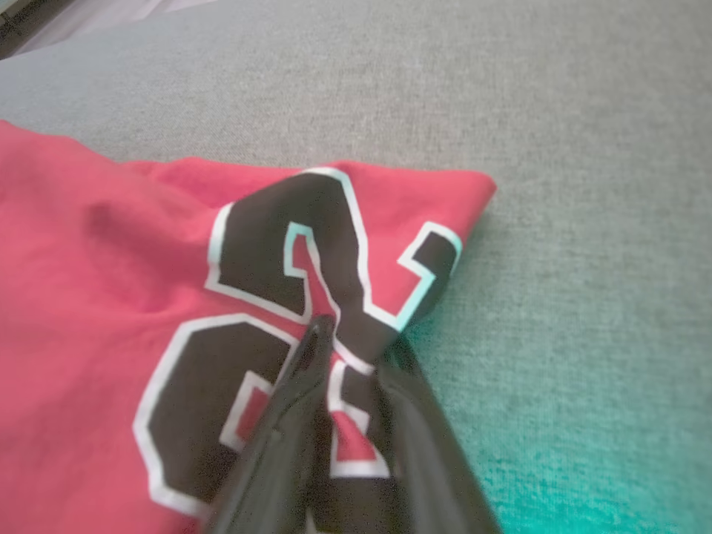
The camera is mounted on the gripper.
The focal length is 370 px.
Can you tell how far pixel column 249, row 360 is from the camera?
Around 3.3 inches
How far into the scene is pixel column 332, row 423, counting from the camera?
Around 2.8 inches
How far is pixel column 328, row 312 from where the picture was taken?
Around 3.8 inches
